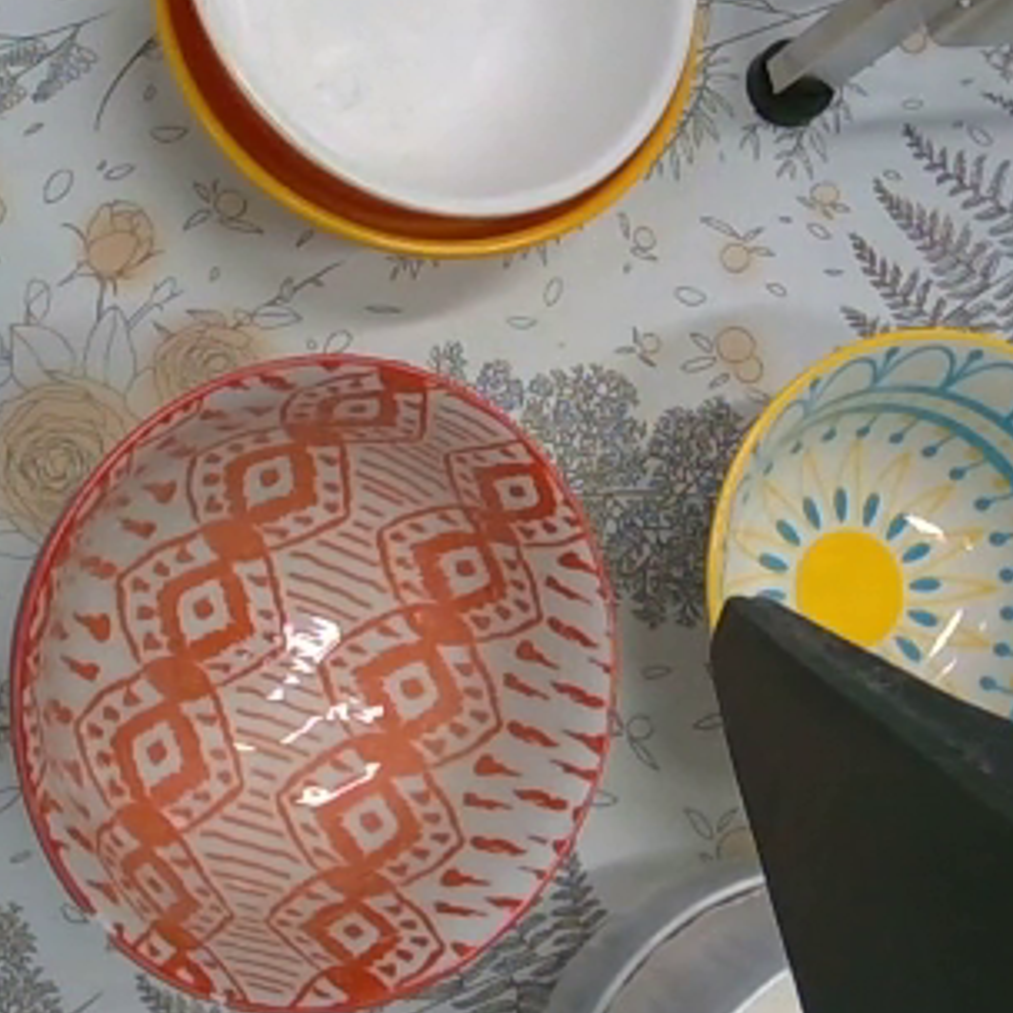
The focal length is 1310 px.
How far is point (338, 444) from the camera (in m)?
0.263
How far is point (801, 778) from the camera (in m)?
0.123
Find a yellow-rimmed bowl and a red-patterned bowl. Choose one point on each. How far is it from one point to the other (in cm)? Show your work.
Yellow-rimmed bowl: at (938, 494), depth: about 33.9 cm
Red-patterned bowl: at (314, 638), depth: about 28.0 cm
Gap across the image: about 16.4 cm
Depth gap = 33.9 - 28.0 = 5.9 cm
Straight-line distance = sqrt(gap across the image^2 + depth gap^2) = sqrt(16.4^2 + 5.9^2) = 17.4 cm
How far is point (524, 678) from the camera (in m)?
0.269
